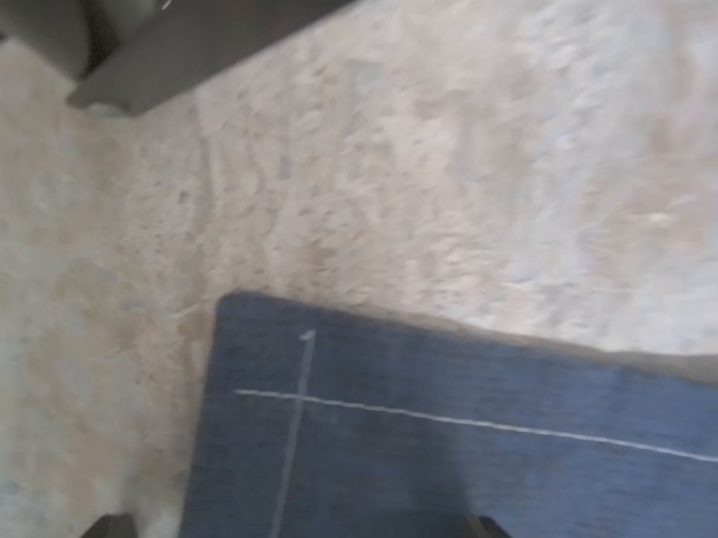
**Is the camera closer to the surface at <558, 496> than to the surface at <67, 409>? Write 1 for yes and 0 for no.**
0

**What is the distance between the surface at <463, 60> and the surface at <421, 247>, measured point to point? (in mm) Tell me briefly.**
About 35 mm apart.

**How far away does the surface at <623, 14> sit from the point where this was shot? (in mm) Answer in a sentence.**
It's roughly 100 mm from the lens.

